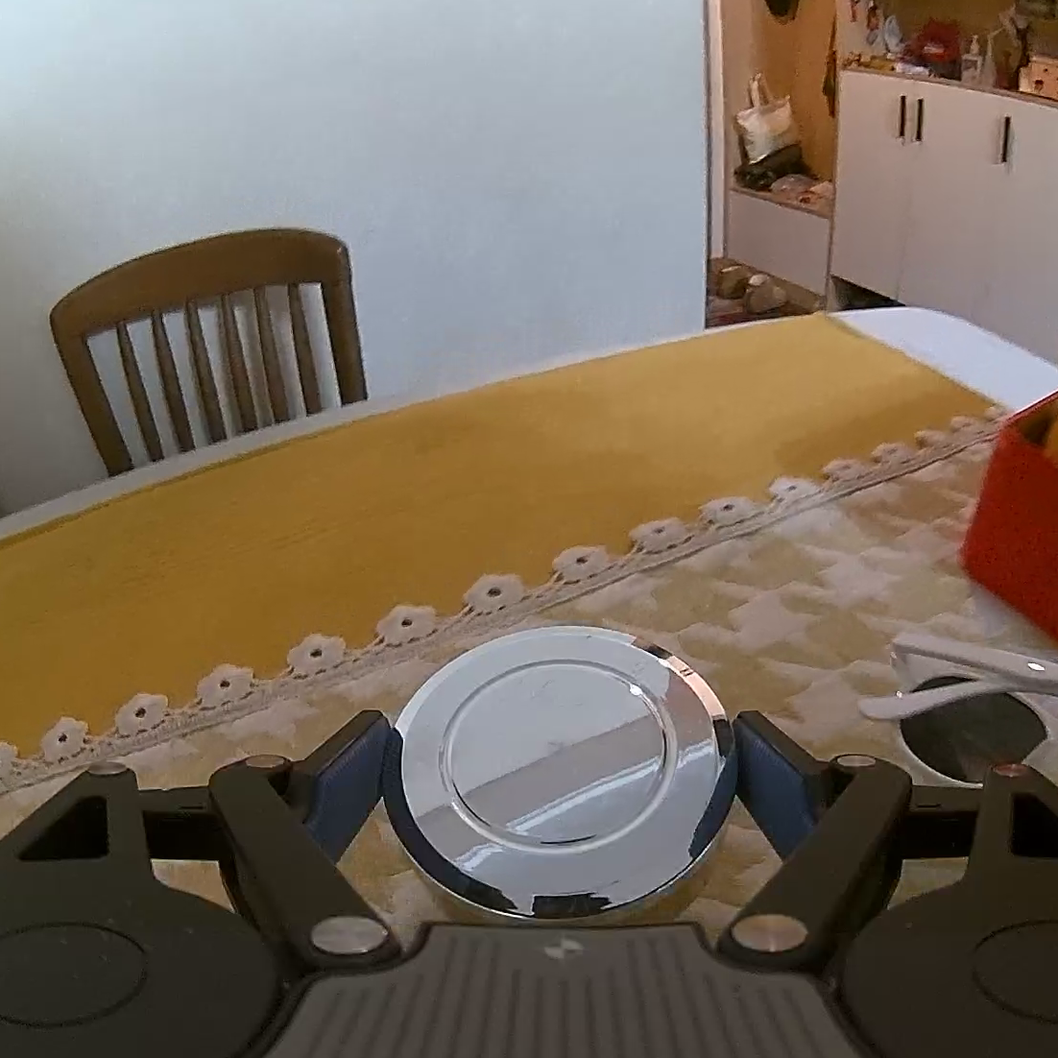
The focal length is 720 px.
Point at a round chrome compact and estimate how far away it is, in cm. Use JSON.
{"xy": [565, 772], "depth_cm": 13.7}
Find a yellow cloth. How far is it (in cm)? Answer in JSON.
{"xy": [271, 546], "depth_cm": 29.8}
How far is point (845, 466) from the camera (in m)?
0.324
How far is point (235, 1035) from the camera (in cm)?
4.3
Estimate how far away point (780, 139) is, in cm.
251.7
